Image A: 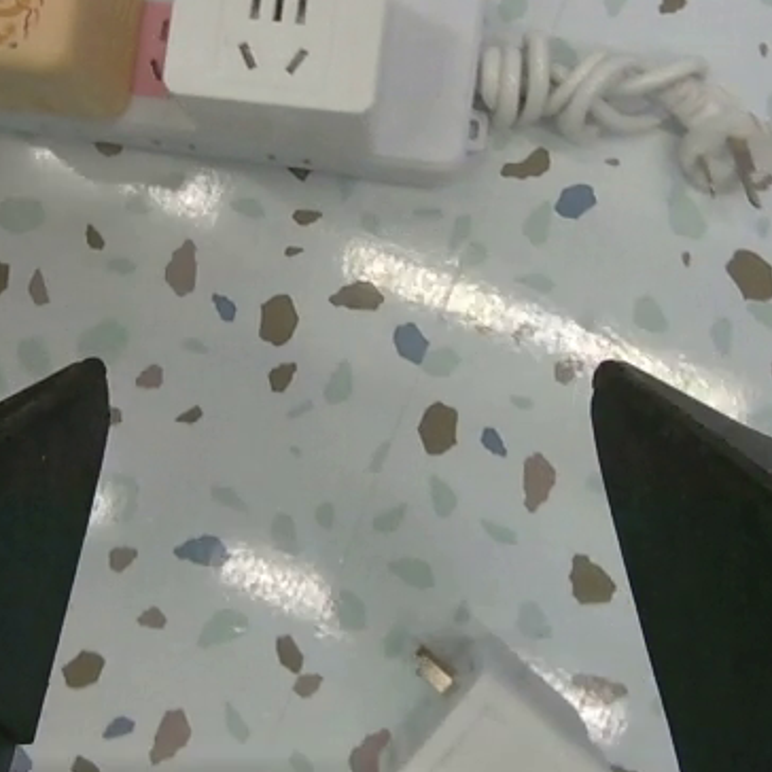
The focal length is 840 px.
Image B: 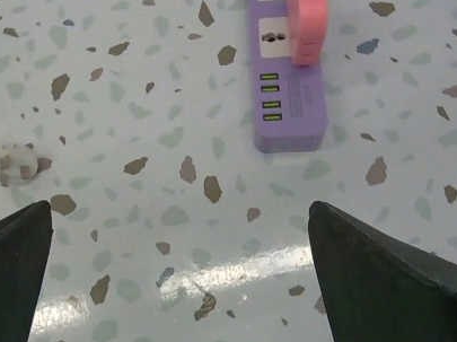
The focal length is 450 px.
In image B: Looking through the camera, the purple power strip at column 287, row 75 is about 0.311 m away.
